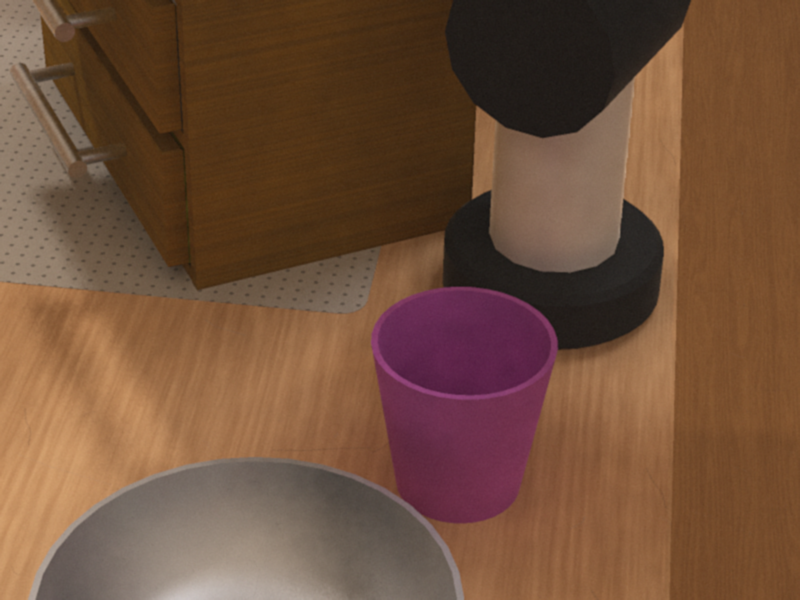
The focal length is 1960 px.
- how much further back is the point at 345,123 compared to the cup at pixel 461,434
Roughly is fine. Answer in a sentence.
- How much farther the point at 345,123 is than the cup at pixel 461,434 from the camera: 0.17 meters.
- how much further back is the point at 722,184 compared to the point at 142,185
Roughly is fine. Answer in a sentence.
- How much farther the point at 722,184 is than the point at 142,185 from the camera: 1.27 meters.
- Distance of the point at 246,278 from the lens? Roughly is fine. Answer in a sentence.
- Seen from the camera, the point at 246,278 lies at a depth of 1.07 meters.
- How far is the point at 221,266 from where the picture was taken? Roughly is fine. Answer in a sentence.
- From the viewpoint of this photo, the point at 221,266 is 1.06 meters away.
- Next, the distance between the cup at pixel 461,434 and the point at 221,266. Roughly is fine. Reply in plain English.
- Straight-line distance, the cup at pixel 461,434 to the point at 221,266: 0.24 meters.
